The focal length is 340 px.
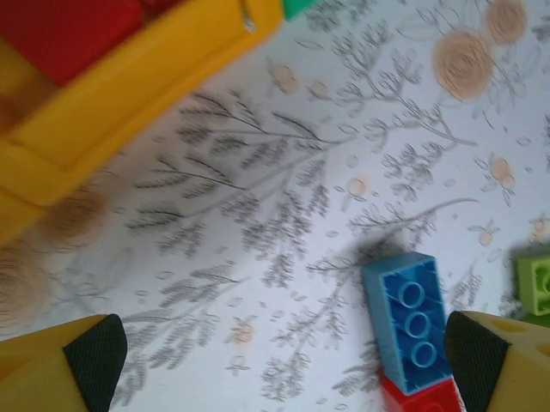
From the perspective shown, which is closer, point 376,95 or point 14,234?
point 14,234

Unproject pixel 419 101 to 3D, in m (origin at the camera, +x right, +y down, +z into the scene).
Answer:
(0.079, -0.059, 0.186)

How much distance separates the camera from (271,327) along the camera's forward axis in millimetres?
172

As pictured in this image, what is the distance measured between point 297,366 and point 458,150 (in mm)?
151

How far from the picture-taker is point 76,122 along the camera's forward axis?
0.367ft

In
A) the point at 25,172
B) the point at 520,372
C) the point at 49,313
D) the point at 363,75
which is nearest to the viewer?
the point at 520,372

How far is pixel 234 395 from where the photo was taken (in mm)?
169

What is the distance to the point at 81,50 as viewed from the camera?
0.118 meters

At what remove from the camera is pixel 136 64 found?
11.3cm

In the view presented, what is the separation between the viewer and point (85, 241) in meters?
0.152

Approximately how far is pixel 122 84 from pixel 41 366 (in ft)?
0.290

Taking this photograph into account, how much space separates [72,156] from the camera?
0.116 metres

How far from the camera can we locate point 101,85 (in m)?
0.111

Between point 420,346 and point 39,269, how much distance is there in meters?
0.185

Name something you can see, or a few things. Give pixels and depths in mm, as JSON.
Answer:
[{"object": "orange bin", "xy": [130, 81], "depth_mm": 115}, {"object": "long blue brick", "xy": [406, 322], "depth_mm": 165}, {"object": "lime brick", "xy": [534, 287], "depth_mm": 191}, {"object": "red brick", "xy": [421, 399], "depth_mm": 168}]

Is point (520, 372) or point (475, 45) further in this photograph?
point (475, 45)

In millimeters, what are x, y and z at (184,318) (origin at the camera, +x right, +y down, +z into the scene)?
(-46, 55, 162)

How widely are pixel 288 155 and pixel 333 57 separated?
57mm
